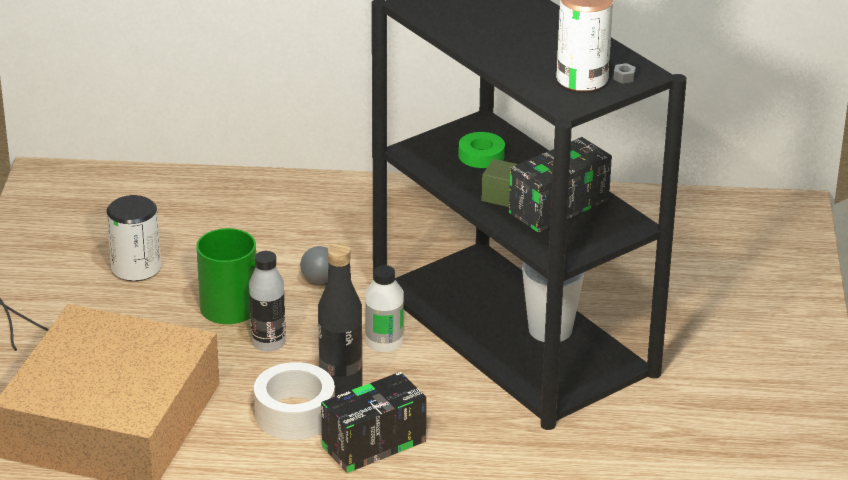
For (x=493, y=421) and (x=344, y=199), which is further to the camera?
(x=344, y=199)

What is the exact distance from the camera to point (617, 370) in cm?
316.3

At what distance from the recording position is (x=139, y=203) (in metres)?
3.323

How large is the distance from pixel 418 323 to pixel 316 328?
5.82 inches

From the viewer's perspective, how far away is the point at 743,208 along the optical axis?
3.525 metres

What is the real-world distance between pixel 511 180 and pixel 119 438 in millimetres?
622

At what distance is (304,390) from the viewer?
10.222 feet

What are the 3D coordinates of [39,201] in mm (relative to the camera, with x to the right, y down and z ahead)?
(-600, -60, 3524)

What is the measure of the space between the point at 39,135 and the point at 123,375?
71.8 cm

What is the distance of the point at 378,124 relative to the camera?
3.161 metres

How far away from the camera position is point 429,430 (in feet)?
10.065

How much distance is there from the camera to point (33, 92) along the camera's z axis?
3561 mm

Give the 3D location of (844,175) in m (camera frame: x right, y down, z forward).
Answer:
(0.966, -0.148, 5.186)

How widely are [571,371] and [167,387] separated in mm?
571

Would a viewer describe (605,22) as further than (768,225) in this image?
No

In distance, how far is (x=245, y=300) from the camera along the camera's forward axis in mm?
3251

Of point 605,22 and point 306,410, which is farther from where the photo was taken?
point 306,410
